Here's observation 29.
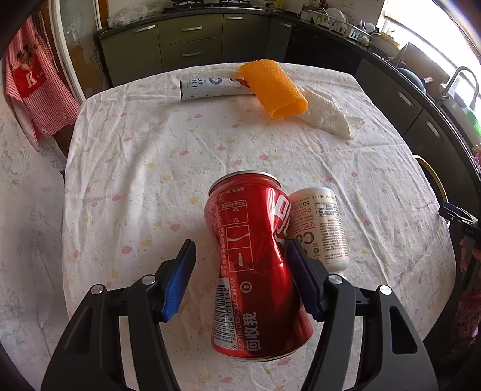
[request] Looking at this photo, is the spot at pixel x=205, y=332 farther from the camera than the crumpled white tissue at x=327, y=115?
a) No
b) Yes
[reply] a
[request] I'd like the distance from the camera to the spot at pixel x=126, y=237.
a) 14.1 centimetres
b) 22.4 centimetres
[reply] a
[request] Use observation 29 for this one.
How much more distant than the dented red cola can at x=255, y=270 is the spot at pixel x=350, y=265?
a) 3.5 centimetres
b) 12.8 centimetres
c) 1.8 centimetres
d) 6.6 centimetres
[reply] d
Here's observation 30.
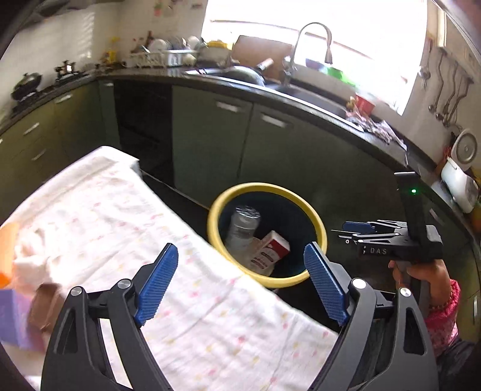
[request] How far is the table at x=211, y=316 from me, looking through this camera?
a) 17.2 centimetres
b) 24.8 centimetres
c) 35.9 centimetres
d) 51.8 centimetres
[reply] a
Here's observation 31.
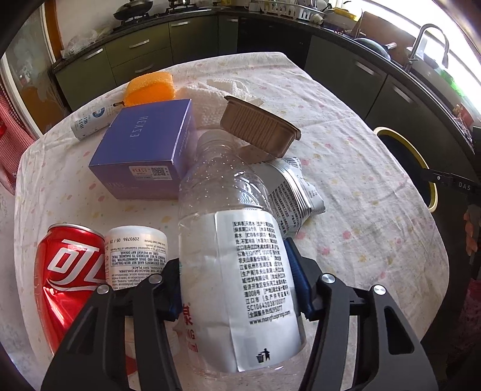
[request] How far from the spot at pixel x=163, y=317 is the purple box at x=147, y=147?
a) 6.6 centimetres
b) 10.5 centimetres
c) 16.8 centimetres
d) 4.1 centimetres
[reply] b
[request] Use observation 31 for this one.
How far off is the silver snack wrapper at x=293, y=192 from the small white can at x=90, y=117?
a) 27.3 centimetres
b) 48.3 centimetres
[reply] a
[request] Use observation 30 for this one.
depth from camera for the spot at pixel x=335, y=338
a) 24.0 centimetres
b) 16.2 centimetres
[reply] b
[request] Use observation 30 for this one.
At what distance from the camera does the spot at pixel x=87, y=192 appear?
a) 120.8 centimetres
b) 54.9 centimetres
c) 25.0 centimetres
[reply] c
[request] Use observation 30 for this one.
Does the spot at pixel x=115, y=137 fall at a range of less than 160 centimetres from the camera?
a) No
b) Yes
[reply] b
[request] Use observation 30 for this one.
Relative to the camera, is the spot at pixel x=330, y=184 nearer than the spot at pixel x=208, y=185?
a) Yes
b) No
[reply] a
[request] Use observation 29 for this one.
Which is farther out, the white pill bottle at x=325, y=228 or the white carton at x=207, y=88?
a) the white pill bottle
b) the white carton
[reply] b
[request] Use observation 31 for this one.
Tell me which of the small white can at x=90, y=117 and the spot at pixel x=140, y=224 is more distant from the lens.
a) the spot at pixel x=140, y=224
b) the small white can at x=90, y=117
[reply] b
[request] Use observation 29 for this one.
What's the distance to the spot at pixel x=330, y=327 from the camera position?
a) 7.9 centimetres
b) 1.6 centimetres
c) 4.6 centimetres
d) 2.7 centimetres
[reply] c
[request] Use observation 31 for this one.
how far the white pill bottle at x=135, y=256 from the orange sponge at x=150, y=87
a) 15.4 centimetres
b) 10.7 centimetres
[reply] a
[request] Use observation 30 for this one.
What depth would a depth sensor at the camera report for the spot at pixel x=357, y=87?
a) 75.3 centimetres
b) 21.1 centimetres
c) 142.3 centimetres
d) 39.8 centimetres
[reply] a
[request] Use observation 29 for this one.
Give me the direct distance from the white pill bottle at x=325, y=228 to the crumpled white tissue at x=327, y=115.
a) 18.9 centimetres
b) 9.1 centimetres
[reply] a
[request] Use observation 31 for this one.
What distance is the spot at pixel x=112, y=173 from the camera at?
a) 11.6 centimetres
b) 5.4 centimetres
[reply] a
